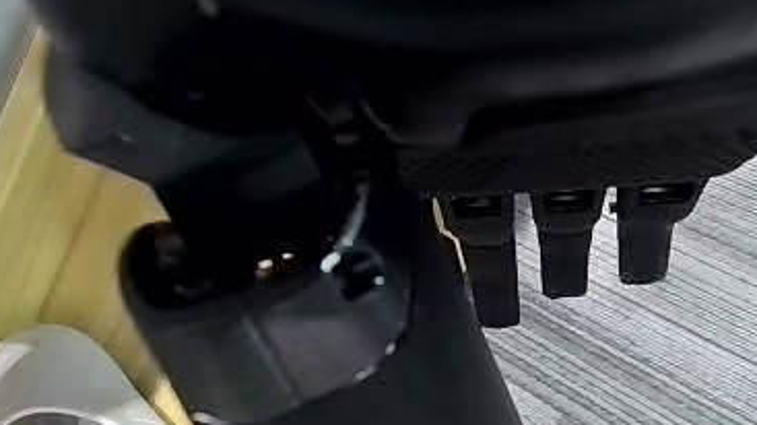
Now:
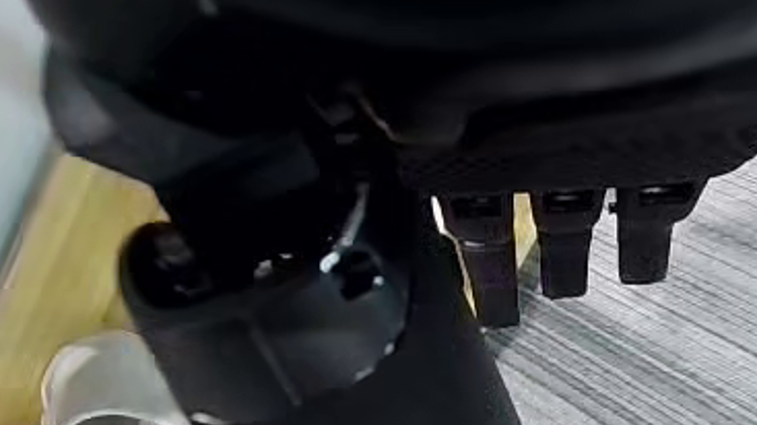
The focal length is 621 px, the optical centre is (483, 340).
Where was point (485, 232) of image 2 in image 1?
on the gripper
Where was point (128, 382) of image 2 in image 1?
[66, 379]
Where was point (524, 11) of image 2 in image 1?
on the gripper
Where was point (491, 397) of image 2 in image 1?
on the gripper
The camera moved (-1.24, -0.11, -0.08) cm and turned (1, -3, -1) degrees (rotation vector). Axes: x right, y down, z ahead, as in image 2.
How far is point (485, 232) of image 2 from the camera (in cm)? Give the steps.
In image 1: it moves with the camera, so can't triangulate
Depth by eye ≈ 13.2 cm
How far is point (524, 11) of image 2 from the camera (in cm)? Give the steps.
In image 1: it moves with the camera, so can't triangulate
Depth by eye ≈ 4.6 cm
